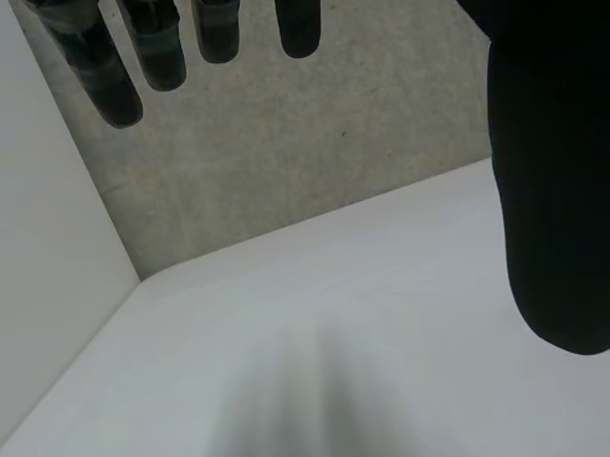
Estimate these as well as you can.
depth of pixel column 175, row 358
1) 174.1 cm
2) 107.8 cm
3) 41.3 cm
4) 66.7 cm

3)

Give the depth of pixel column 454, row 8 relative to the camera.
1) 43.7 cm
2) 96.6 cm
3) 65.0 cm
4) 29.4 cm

3)

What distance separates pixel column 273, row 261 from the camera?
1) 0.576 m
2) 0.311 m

1)

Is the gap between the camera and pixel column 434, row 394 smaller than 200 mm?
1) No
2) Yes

1)

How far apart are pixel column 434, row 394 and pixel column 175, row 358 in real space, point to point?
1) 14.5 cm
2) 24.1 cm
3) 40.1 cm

2)

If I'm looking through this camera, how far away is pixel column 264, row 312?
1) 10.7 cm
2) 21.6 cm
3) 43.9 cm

3)

